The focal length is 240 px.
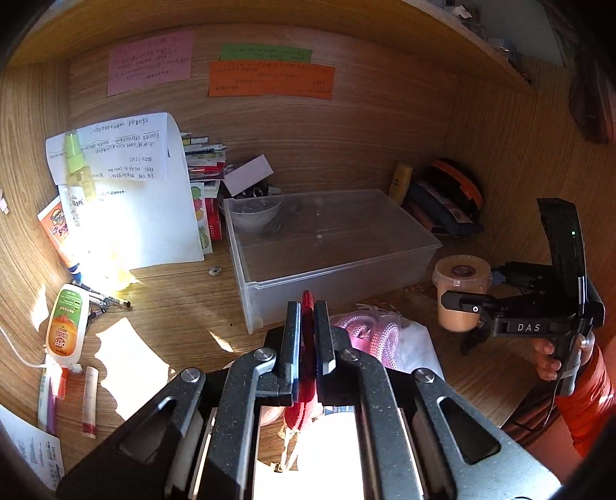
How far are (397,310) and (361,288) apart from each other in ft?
0.205

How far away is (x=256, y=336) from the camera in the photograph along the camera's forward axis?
23.5 cm

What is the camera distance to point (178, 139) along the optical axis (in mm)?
195

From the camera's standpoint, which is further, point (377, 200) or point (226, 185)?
point (377, 200)

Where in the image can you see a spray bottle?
[79,169]

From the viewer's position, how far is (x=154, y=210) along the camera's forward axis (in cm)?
24.5

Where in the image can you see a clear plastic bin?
[331, 246]

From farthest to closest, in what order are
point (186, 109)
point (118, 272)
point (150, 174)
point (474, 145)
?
point (474, 145)
point (186, 109)
point (118, 272)
point (150, 174)

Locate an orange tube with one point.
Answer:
(66, 323)

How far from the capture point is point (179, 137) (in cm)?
19.3

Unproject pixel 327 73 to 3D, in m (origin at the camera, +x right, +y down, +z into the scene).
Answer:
(0.033, -0.295, 0.318)

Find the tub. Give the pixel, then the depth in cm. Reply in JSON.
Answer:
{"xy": [460, 285], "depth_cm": 19.0}

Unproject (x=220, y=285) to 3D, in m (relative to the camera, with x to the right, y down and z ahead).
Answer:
(-0.112, 0.047, 0.284)

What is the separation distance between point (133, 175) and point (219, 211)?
15.6 centimetres

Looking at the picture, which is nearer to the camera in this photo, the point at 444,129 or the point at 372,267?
the point at 372,267

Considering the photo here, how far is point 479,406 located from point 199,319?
1.106 ft

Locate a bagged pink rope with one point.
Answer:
(375,331)

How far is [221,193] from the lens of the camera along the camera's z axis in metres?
0.332

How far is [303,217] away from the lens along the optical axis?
14.35 inches

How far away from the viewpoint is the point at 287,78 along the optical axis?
12.05 inches

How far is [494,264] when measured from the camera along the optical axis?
1.233 ft

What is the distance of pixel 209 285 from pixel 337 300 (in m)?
0.161
